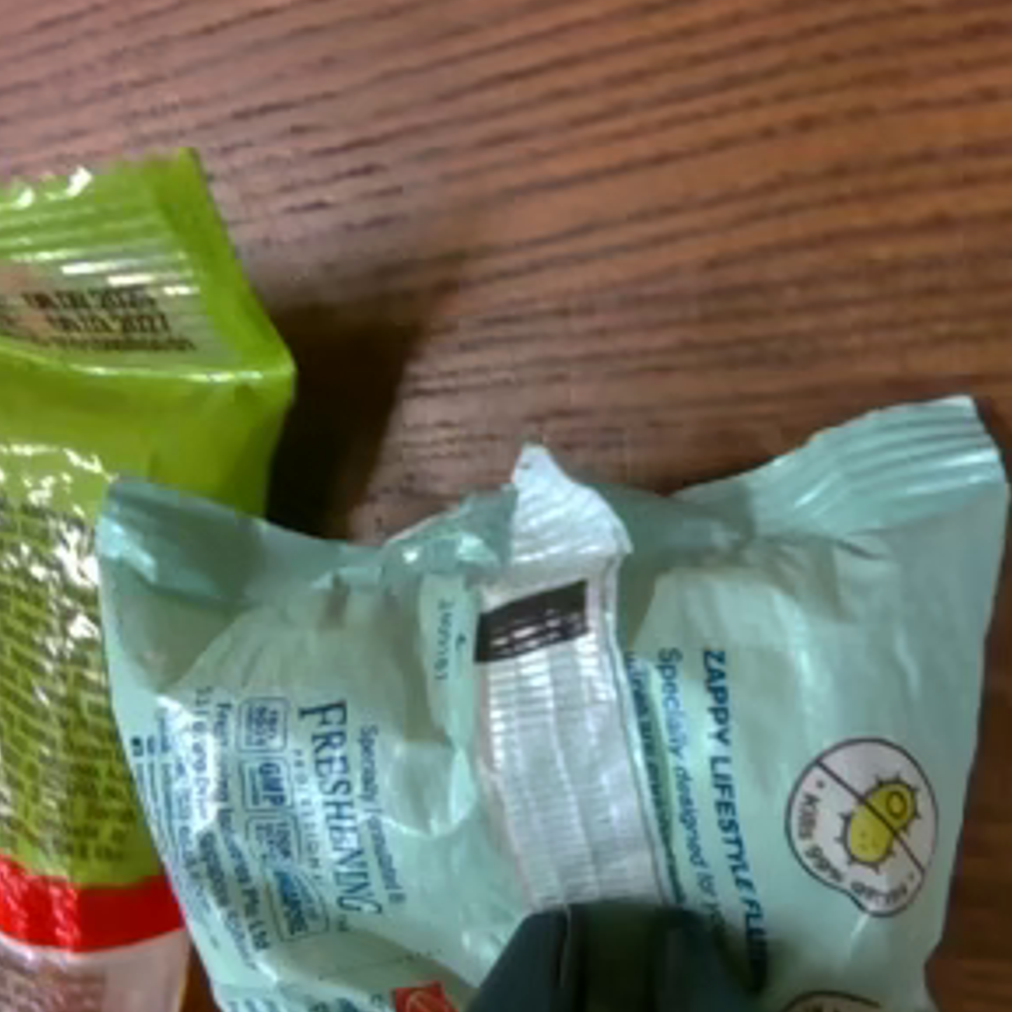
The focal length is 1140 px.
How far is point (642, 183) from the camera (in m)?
0.111
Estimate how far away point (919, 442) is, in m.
0.097
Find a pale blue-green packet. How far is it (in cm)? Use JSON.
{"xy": [614, 695], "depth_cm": 9.1}
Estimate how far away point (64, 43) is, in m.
0.134
